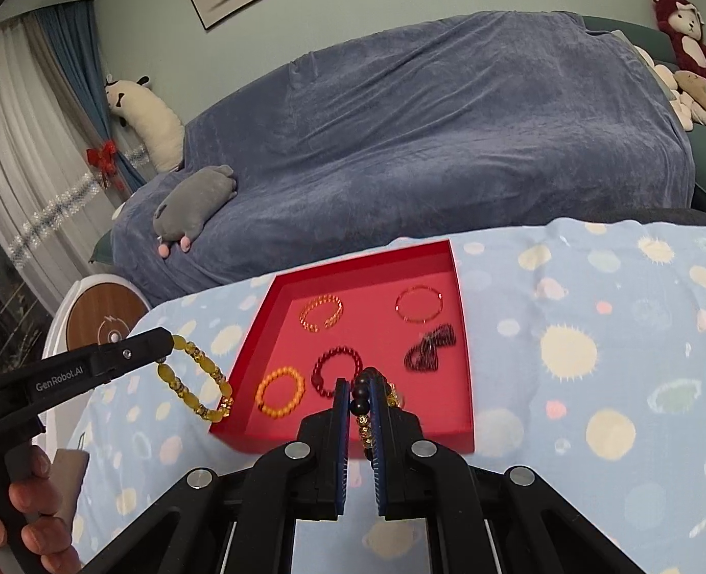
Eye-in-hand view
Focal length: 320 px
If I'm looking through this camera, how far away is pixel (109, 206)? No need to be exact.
Maybe 130 centimetres.
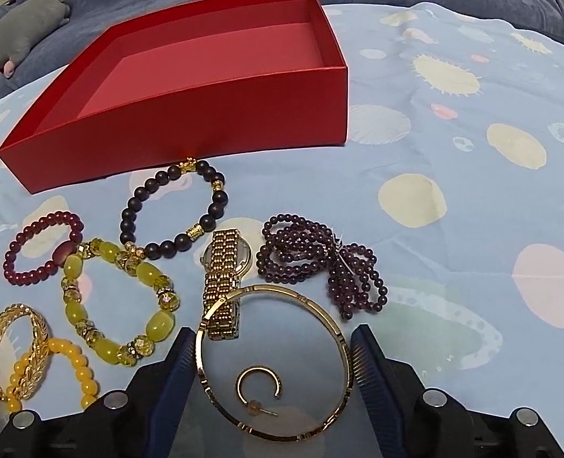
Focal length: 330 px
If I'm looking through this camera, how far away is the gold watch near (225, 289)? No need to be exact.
Maybe 14 centimetres.
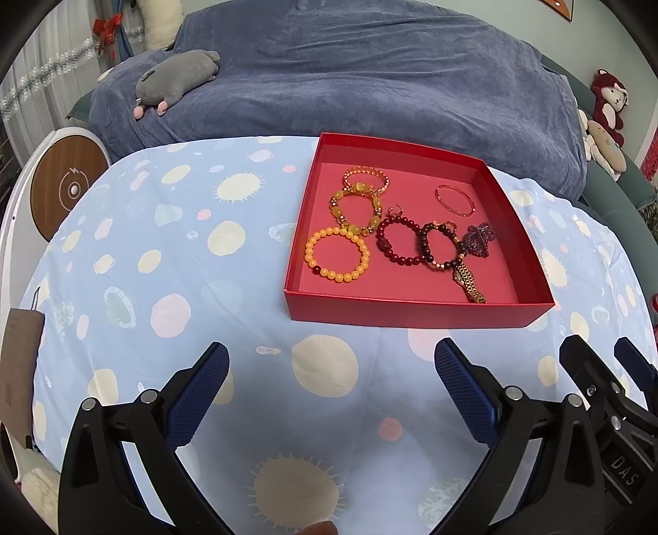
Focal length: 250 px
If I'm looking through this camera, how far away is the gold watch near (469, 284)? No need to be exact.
Maybe 22 centimetres.
